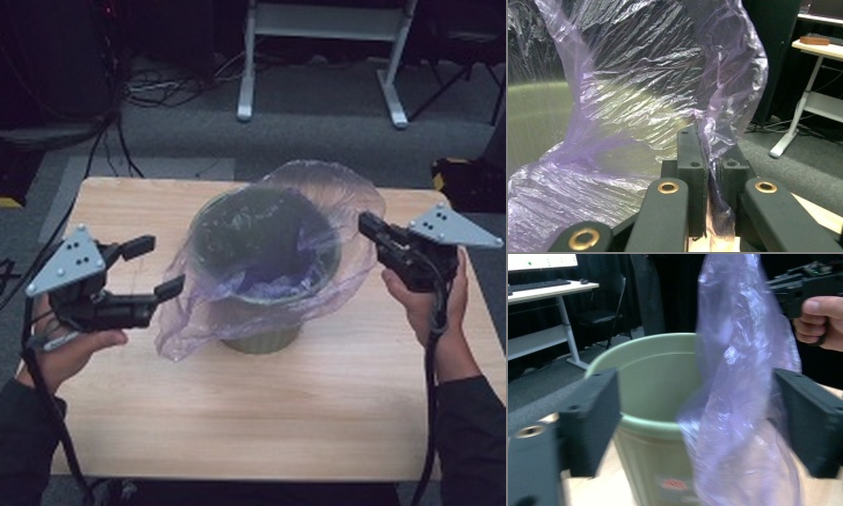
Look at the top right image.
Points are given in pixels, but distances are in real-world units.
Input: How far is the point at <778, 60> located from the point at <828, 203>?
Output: 89.1 centimeters
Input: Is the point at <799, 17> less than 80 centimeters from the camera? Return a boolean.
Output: false
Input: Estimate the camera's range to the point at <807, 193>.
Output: 141.4 centimeters
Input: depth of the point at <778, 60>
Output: 157.2 centimeters
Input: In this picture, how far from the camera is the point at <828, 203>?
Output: 135.9 centimeters
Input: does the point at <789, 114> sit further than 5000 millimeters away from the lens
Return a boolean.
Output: false
